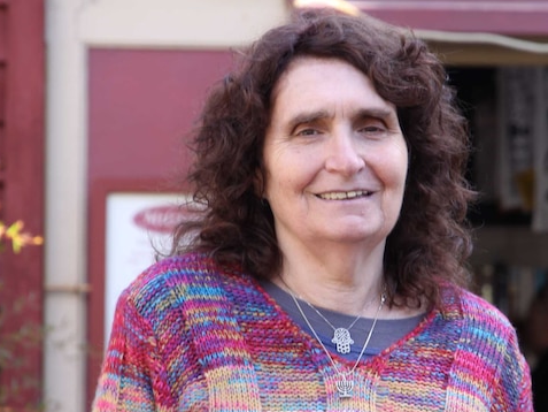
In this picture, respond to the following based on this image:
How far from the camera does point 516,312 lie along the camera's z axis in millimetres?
7519

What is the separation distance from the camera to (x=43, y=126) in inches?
173

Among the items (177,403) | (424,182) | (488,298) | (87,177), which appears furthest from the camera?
(488,298)

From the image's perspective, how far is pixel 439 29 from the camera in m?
4.44

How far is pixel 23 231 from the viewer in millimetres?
4347

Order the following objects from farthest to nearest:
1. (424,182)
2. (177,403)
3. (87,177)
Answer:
(87,177) → (424,182) → (177,403)

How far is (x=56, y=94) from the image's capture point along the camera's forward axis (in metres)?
4.41

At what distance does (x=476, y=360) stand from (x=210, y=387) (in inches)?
17.5

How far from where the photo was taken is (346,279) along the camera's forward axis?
2189mm

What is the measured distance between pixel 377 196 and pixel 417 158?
24 centimetres

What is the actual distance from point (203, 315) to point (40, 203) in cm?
238

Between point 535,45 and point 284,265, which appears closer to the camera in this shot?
point 284,265

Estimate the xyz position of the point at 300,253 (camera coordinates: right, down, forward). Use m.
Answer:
(0.04, 0.08, 2.19)

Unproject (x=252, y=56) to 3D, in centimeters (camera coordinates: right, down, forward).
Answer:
(-3, -24, 223)

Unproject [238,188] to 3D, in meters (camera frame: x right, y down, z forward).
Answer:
(-0.06, -0.03, 2.21)

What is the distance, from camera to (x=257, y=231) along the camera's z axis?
2.23 m

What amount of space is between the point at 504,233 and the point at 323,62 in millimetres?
5657

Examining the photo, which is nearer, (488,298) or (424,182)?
(424,182)

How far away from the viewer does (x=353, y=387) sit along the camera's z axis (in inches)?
81.3

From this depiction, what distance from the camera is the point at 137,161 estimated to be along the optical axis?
4.40 metres

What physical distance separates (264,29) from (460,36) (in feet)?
2.06

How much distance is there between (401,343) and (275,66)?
48 cm

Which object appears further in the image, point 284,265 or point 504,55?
point 504,55
